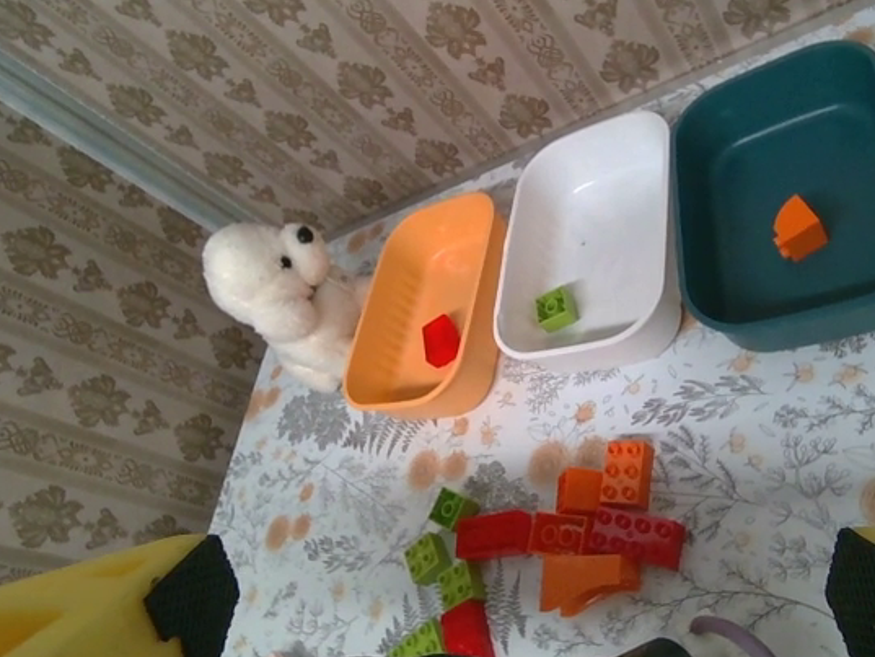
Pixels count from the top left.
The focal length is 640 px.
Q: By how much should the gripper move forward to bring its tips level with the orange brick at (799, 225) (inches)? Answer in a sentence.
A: Ignoring sideways offset, the orange brick at (799, 225) is ahead of the fingertips along the approach axis by 15.1 inches.
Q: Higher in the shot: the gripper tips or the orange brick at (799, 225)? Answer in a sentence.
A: The orange brick at (799, 225) is higher in the shot.
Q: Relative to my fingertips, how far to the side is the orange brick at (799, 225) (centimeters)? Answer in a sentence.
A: The horizontal offset in the image from the tool tip to the orange brick at (799, 225) is 20.6 centimeters to the right.
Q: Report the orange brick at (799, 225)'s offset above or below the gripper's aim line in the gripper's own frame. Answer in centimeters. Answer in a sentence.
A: The up/down move of the end effector in its own frame that lines it up with the orange brick at (799, 225) is 6.4 centimeters down.
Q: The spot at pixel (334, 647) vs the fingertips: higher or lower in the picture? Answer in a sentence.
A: In the picture, the spot at pixel (334, 647) appears lower than the fingertips.
